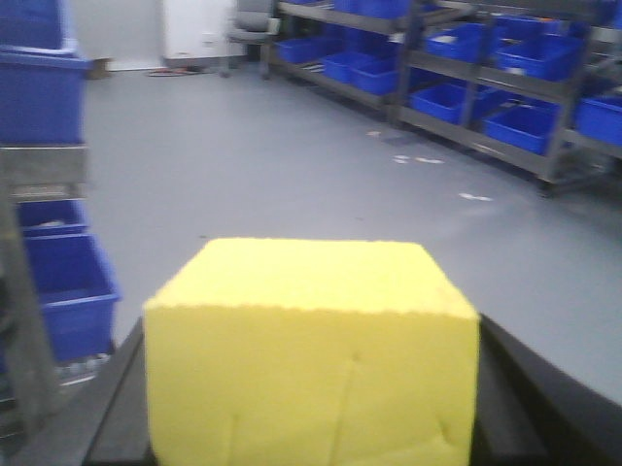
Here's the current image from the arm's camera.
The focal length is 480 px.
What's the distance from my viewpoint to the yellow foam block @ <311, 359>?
approx. 3.0 in

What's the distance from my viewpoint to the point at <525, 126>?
approx. 111.0 in

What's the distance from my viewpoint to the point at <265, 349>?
approx. 3.0 in

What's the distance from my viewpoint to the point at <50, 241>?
approx. 51.9 in

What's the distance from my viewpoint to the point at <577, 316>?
approx. 65.6 in

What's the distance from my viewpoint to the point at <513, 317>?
approx. 64.9 in

